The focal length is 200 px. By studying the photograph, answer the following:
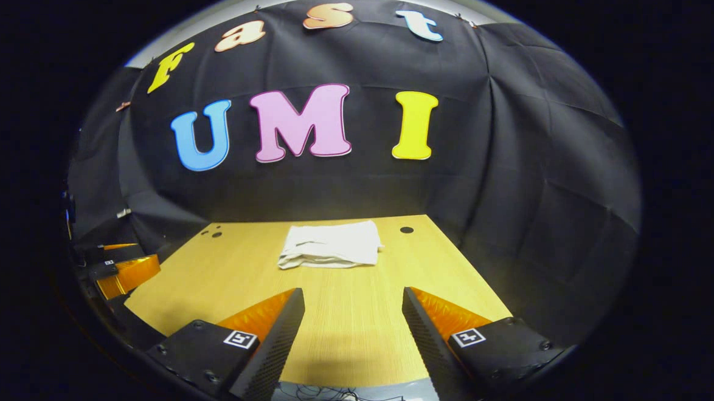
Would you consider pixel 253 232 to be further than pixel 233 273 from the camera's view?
Yes

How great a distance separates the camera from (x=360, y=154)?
2.377ft

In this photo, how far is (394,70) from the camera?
576 mm

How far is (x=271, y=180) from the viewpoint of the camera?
74.1 centimetres

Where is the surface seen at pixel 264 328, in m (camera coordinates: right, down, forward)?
(-0.053, 0.083, 0.079)

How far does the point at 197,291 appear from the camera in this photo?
375 mm

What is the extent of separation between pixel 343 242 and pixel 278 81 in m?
0.72

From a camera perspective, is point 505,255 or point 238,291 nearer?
point 238,291

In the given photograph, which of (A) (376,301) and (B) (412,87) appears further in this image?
(B) (412,87)

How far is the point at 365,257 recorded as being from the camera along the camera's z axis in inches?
22.31

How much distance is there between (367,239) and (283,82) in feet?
2.39

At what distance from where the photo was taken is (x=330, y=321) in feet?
1.16

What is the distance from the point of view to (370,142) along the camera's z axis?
0.71 meters

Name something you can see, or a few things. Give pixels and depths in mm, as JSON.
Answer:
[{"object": "black cloth wall", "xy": [509, 167], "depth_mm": 603}]

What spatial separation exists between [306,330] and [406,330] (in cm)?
21.7

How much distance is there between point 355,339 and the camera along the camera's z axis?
0.30 metres

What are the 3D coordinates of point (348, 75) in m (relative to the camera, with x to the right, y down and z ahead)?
(-0.029, -0.524, 0.578)

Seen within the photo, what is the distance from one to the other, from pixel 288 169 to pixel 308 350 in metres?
0.69
